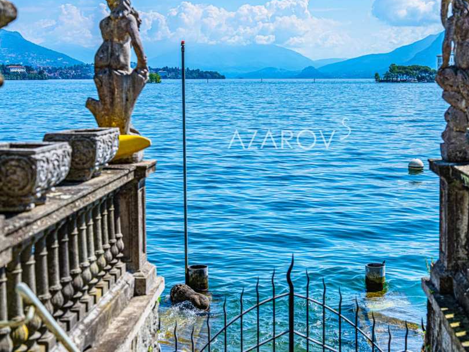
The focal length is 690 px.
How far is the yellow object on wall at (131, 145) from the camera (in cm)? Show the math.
Opposite edges: (116, 153), (150, 144)
True size ≈ 36.4 cm
Size in the image = √((150 - 116)² + (153 - 144)²) = 35 px
Depth = focal length · true size / size in the image = 690 · 36.4 / 35 = 717.6 cm
